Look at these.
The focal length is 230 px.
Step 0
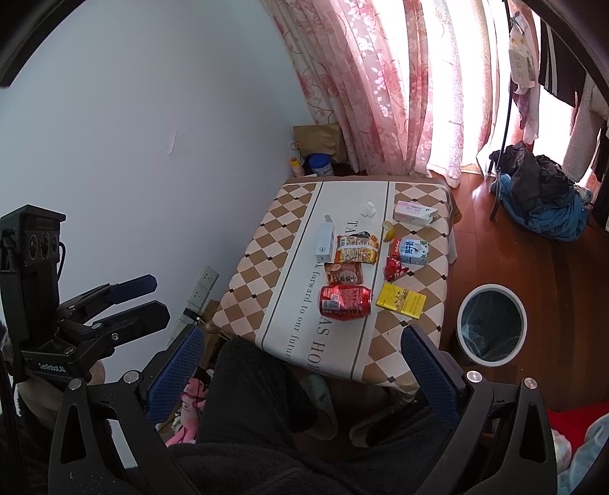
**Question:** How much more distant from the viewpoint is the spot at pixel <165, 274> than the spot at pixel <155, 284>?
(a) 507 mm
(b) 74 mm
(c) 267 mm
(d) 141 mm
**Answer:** a

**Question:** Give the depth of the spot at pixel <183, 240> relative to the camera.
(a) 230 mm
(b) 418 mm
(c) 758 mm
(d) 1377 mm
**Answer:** c

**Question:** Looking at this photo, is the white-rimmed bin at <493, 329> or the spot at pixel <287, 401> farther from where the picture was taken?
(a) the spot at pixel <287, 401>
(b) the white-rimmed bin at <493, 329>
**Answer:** b

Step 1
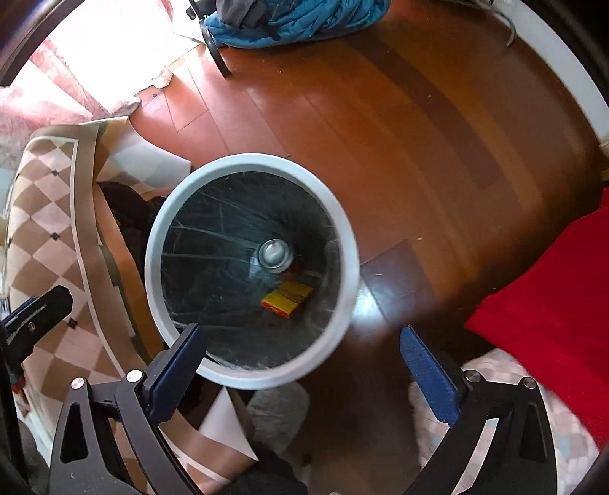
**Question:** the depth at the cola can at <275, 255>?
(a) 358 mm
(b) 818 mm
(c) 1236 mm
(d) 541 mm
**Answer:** a

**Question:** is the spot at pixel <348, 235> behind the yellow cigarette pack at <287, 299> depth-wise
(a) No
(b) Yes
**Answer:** a

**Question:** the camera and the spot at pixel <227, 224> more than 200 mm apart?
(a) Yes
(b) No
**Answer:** a

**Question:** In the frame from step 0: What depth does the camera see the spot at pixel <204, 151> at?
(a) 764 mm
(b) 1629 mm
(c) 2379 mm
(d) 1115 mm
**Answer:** a

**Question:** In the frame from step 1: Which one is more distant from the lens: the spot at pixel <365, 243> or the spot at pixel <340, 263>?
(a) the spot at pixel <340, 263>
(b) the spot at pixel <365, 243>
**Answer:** b

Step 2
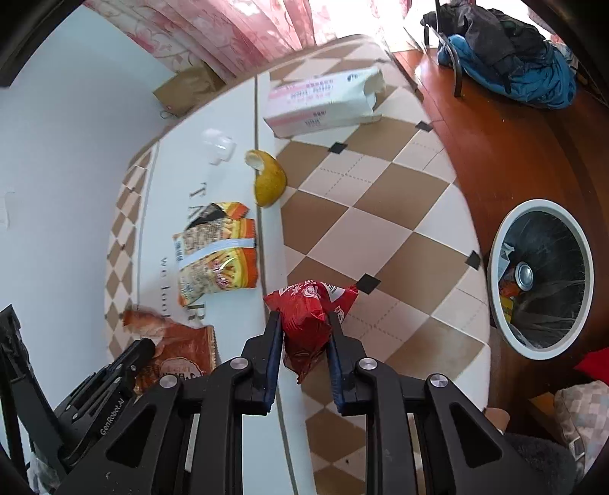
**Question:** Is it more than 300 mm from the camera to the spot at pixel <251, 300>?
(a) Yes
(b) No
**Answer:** b

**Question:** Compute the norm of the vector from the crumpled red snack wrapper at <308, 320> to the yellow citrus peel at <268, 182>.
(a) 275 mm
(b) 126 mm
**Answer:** b

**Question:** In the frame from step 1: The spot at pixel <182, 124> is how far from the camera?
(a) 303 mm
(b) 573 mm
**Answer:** b

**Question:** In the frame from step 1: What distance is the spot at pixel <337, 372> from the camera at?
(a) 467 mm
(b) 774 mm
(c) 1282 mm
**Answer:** a

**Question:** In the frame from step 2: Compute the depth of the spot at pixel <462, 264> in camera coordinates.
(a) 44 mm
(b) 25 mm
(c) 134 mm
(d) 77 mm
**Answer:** c

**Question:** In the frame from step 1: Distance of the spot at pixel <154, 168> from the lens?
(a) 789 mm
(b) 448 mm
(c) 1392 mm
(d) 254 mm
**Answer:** b

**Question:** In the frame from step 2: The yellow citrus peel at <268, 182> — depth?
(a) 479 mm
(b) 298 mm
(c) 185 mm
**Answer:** c

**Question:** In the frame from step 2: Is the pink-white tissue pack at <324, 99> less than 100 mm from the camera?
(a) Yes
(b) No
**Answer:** b

